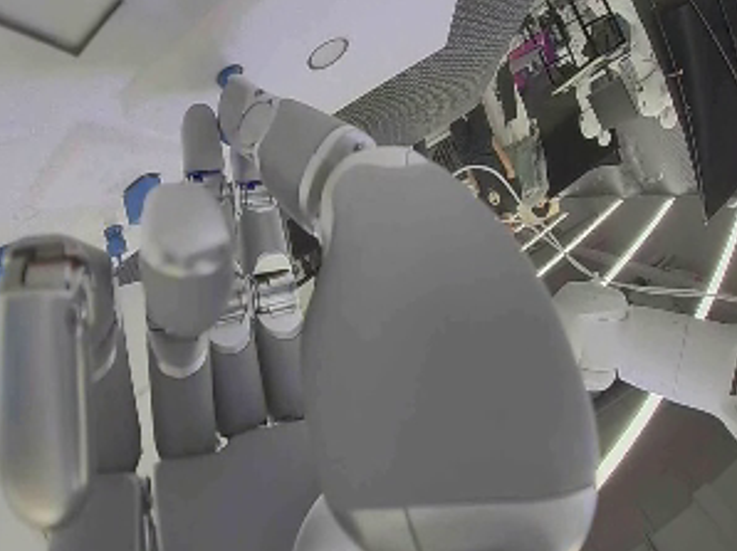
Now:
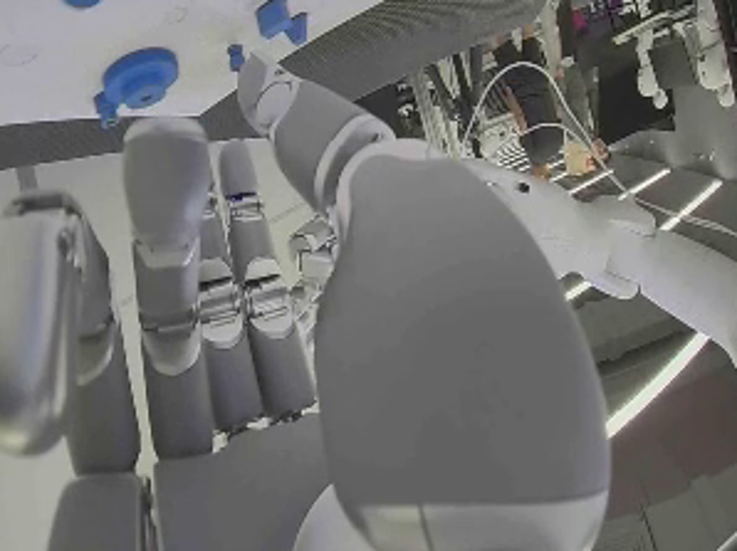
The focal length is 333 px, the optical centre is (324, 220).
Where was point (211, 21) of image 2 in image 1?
[73, 210]
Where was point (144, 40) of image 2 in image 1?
[3, 237]
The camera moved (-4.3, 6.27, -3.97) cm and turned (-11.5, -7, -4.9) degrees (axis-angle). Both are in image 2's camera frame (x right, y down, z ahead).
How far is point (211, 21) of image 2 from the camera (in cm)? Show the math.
Same point in image 1: (73, 210)
Lens distortion: too large to triangulate
Depth by eye ≈ 21.5 cm
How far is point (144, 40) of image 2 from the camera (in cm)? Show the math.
Same point in image 1: (3, 237)
Lens distortion: too large to triangulate
Depth by eye ≈ 20.0 cm
